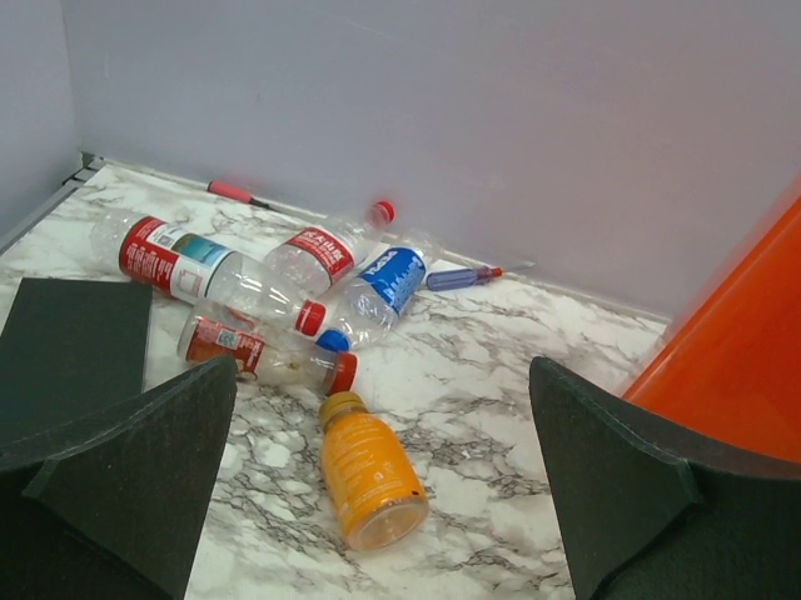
Sweeping a ruler's edge bottom-to-top across the picture, which object does it meet first, the orange bottle @ (x=377, y=493) or the blue-labelled bottle @ (x=379, y=293)?

the orange bottle

If the orange bin @ (x=724, y=375) gets towed away from the middle of the image, which side goes last, right or left?

left

